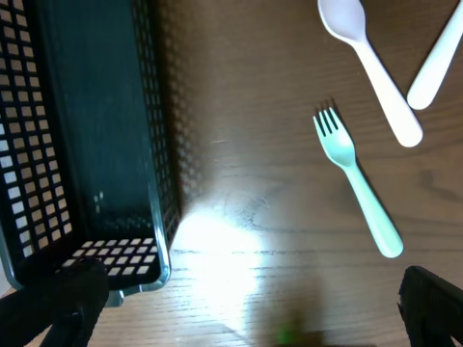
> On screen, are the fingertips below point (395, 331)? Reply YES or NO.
NO
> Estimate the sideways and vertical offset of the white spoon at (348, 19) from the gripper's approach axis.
0.079 m right and 0.079 m up
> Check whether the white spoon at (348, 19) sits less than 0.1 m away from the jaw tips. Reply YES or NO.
NO
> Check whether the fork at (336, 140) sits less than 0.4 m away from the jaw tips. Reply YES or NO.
YES
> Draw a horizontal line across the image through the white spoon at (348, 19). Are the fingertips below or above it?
below
